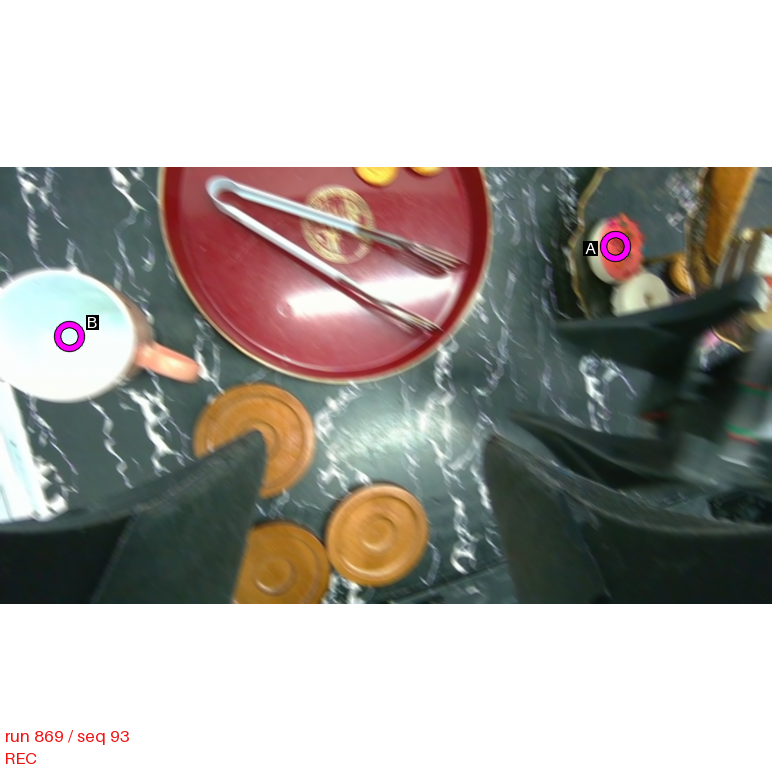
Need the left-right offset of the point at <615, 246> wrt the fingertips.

Right by 25.6cm

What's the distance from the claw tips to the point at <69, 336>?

Roughly 28.8cm

